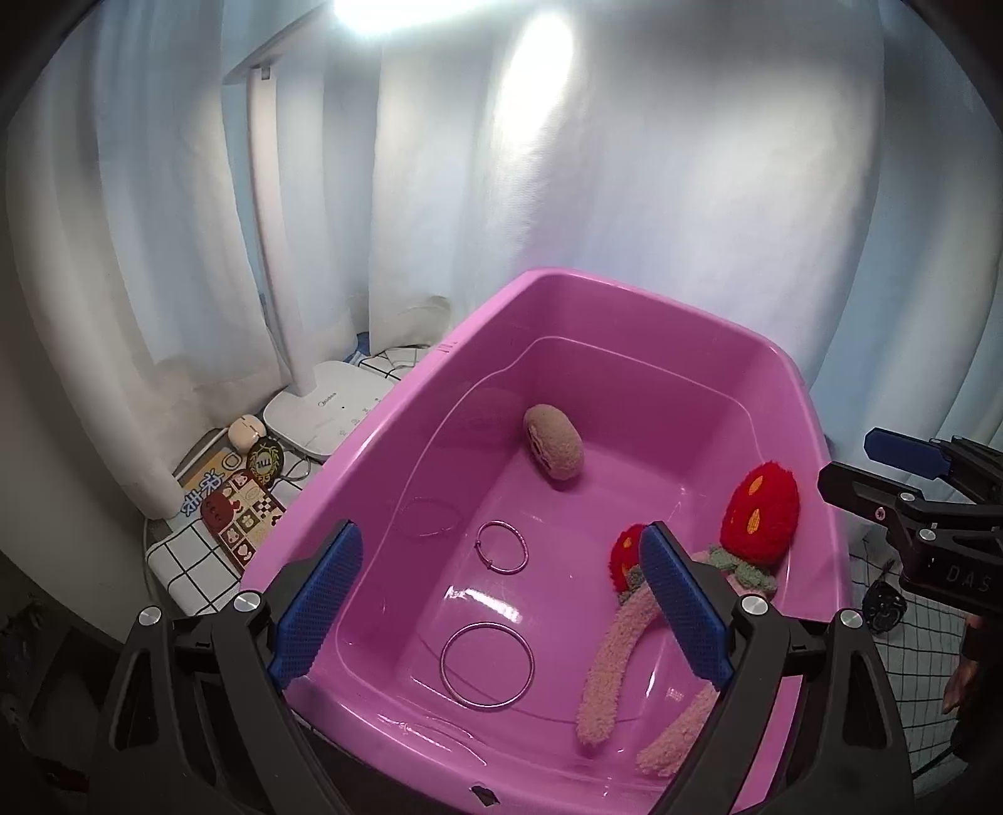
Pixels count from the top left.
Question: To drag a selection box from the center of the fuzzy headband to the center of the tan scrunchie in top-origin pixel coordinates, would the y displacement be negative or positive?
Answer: negative

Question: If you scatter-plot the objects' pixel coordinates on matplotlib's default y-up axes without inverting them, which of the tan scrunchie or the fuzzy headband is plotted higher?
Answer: the fuzzy headband

